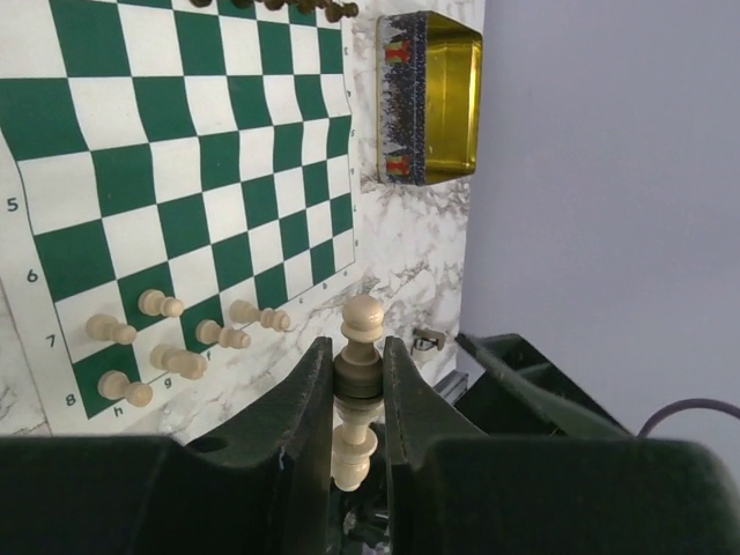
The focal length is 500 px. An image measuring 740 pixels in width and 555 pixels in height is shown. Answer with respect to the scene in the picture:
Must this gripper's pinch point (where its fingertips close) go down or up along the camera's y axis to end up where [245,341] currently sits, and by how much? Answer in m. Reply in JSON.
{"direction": "down", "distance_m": 0.023}

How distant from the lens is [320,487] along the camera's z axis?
93 mm

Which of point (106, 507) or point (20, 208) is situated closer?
point (106, 507)

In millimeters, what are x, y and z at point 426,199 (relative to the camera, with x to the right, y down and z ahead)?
(75, -104, 669)

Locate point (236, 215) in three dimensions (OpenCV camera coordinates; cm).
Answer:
(-9.8, -4.6, 37.4)

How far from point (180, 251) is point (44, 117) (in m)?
0.110

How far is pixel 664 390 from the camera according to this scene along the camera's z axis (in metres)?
0.763

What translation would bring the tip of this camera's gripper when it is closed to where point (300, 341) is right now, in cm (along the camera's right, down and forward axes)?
(-6.2, 3.9, 31.9)

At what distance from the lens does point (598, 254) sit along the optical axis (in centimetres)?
77.4

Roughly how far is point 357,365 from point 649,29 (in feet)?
2.516

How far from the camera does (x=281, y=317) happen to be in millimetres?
364

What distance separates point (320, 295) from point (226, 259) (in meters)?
0.131

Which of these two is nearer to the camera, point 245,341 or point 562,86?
point 245,341

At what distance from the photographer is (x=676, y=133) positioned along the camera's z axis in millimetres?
691

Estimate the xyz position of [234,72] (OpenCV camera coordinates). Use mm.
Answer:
(-94, -143, 351)

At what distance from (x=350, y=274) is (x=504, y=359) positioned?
0.276 metres

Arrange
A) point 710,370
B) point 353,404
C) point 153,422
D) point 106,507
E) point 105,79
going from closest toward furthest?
point 106,507 → point 353,404 → point 105,79 → point 153,422 → point 710,370

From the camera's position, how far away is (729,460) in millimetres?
734

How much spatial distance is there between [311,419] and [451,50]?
0.628 m

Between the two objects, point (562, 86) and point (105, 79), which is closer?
point (105, 79)

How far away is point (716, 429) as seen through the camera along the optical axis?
734mm

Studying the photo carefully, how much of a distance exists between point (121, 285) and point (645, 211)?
0.710 metres

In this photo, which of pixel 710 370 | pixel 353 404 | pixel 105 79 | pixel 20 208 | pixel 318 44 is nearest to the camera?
pixel 353 404

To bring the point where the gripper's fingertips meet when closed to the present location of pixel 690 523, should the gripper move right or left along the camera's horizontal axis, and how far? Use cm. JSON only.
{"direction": "right", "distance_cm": 2.3}

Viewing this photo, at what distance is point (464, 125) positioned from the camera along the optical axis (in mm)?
642

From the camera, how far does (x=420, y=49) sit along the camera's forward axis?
486 mm

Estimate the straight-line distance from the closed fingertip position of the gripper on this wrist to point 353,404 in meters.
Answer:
0.018
